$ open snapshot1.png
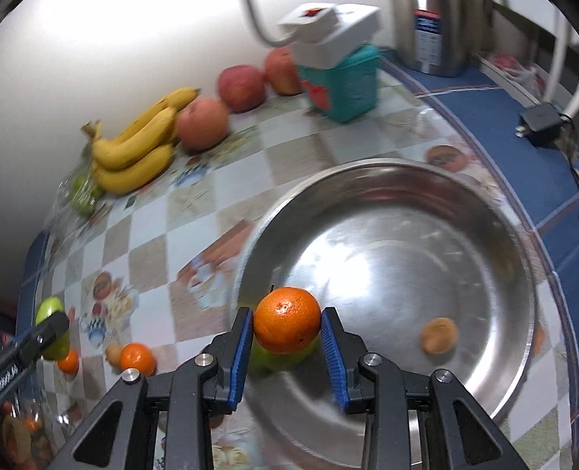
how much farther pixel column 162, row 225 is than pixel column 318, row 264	6.6 cm
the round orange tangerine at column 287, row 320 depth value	10.6 cm
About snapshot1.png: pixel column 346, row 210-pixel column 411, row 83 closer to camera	pixel column 346, row 210
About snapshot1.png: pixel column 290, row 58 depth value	27.0 cm
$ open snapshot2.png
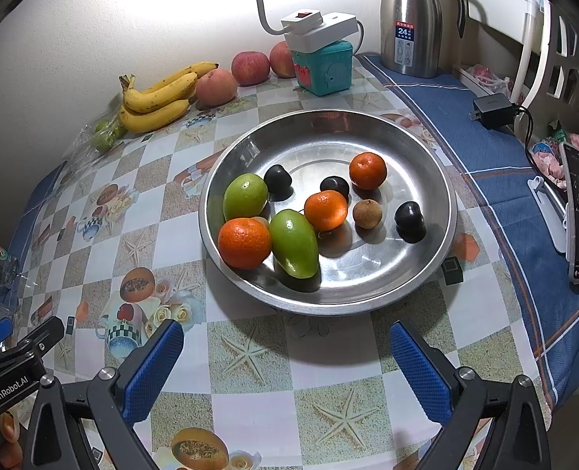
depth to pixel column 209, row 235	19.5 cm
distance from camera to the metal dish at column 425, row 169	21.0 cm
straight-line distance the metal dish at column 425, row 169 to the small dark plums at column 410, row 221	6.7 cm
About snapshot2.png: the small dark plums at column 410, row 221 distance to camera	18.8 cm
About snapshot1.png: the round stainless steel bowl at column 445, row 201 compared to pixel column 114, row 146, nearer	the round stainless steel bowl at column 445, row 201
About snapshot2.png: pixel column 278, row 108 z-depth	33.1 cm
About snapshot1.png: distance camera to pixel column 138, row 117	29.5 cm
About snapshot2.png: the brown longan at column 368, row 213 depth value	19.3 cm
